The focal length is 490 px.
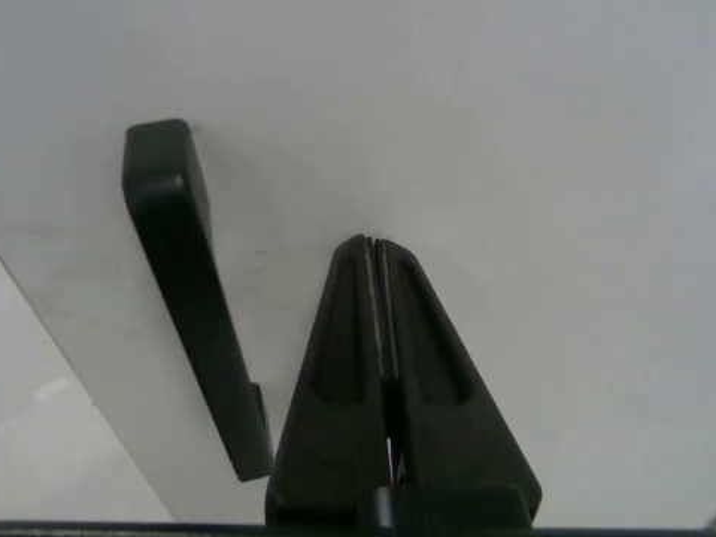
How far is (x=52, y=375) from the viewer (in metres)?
0.95

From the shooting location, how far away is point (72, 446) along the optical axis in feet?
2.73

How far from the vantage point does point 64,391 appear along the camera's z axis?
36.23 inches

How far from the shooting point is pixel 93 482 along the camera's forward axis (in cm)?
78.1

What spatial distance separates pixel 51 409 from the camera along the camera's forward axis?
35.00 inches
